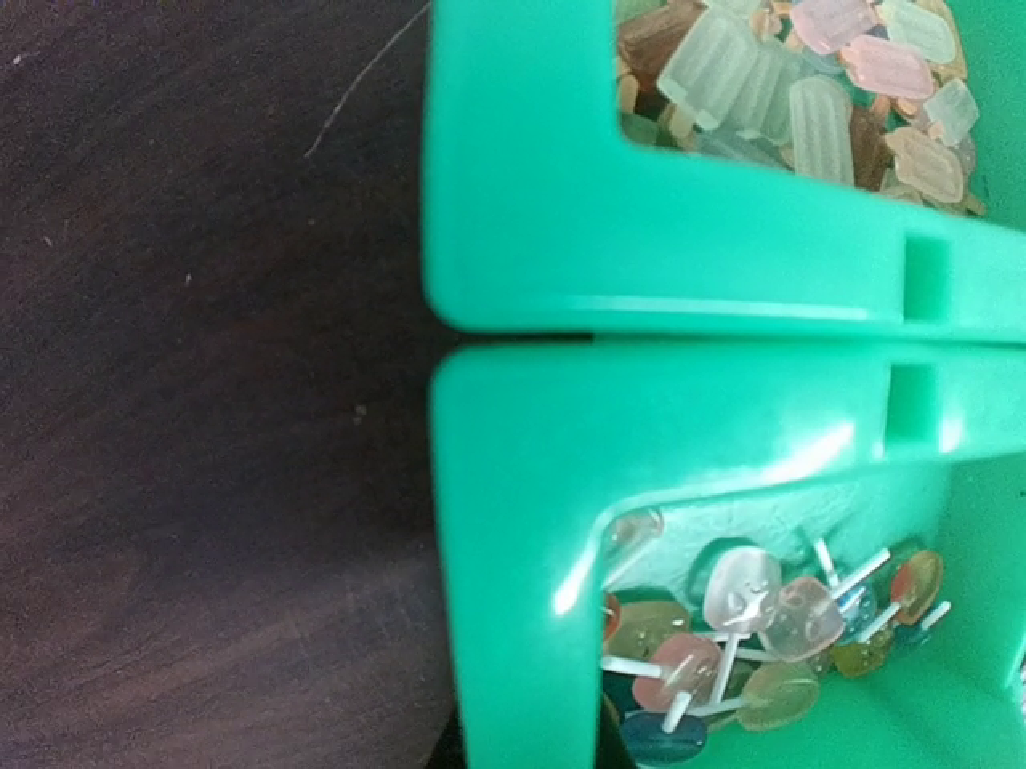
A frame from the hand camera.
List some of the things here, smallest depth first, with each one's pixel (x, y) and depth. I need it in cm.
- green plastic bin: [541, 215], 3.2 cm
- miniature popsicle charm: [645, 42], 9.6 cm
- miniature popsicle charm: [706, 74], 9.7 cm
- miniature popsicle charm: [887, 68], 10.1 cm
- miniature popsicle charm: [819, 109], 10.2 cm
- miniature popsicle charm: [953, 111], 10.4 cm
- miniature popsicle charm: [927, 165], 10.4 cm
- miniature lollipop: [643, 736], 11.3 cm
- miniature lollipop: [643, 625], 11.8 cm
- miniature lollipop: [686, 664], 11.8 cm
- miniature lollipop: [743, 591], 12.1 cm
- miniature lollipop: [776, 696], 12.3 cm
- miniature lollipop: [853, 660], 13.2 cm
- miniature lollipop: [919, 635], 13.3 cm

